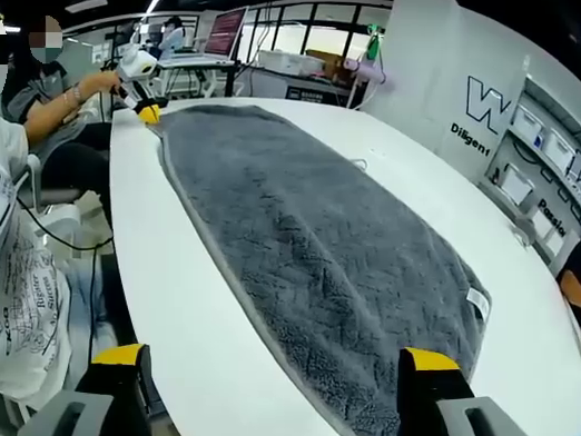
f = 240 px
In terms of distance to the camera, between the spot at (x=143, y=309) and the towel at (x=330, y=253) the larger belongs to the towel at (x=330, y=253).
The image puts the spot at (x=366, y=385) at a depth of 0.138 m.
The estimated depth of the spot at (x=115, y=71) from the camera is 0.328 m.
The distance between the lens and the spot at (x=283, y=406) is 0.123 m.
